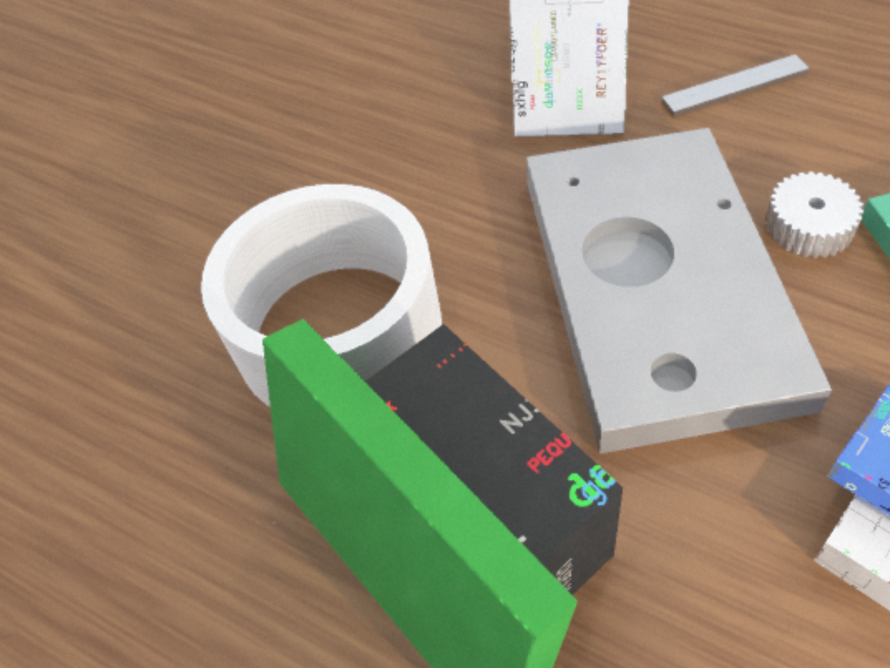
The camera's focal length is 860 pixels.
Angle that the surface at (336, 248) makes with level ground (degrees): 90
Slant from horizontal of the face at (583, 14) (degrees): 67
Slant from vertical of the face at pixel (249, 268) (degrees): 0
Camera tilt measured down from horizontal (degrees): 54
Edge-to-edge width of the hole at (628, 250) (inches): 1.6
